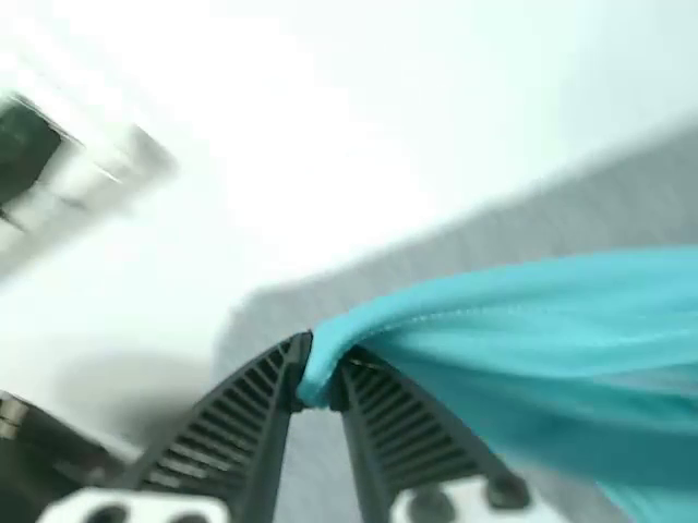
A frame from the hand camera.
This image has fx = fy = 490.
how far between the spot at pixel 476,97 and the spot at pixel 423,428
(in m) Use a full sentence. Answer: Going straight from the spot at pixel 476,97 to the spot at pixel 423,428 covers 0.425 meters.
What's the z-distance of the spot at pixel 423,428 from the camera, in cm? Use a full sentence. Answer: The spot at pixel 423,428 lies at roughly 9.5 centimeters from the camera.
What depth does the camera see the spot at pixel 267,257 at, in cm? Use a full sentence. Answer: The camera sees the spot at pixel 267,257 at a depth of 58.8 centimeters.
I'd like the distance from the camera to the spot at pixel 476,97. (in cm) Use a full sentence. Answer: The distance from the camera to the spot at pixel 476,97 is 46.3 centimeters.
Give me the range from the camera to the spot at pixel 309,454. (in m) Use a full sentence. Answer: Looking through the camera, the spot at pixel 309,454 is about 0.436 meters away.
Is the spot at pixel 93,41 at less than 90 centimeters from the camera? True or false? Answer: true
